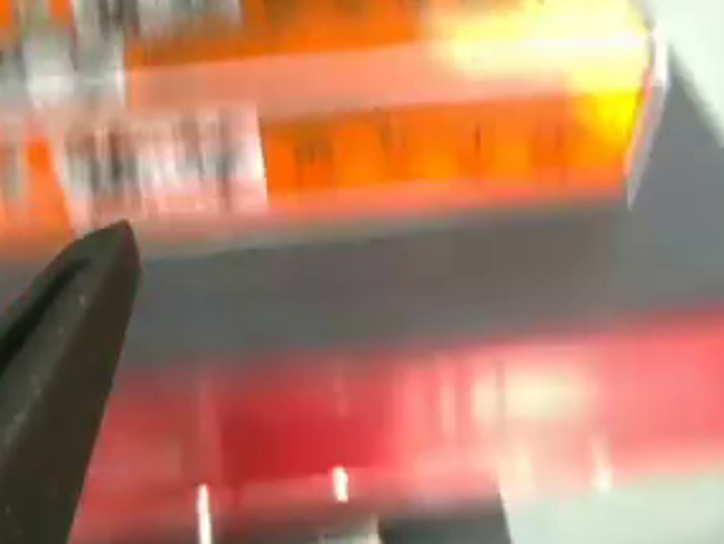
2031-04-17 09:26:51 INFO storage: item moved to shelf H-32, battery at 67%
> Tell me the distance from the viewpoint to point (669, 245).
22.7 cm.
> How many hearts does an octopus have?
An octopus has three hearts.
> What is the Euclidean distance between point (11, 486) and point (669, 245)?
18.9 cm.
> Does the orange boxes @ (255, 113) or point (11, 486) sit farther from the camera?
The orange boxes @ (255, 113).
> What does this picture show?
It is a motion-blurred close-up of orange and red items against grey, with a dark gripper finger at the left edge.
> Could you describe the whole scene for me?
The view is heavily blurred, with bright orange shapes carrying white, dark-marked areas across the top and a glossy red or pinkish band lower down. A grey surface runs between them. A dark, pointed gripper finger reaches in from the left.
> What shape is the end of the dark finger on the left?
Tapered to a blunt point
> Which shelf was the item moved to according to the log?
The item was moved to shelf H-32.
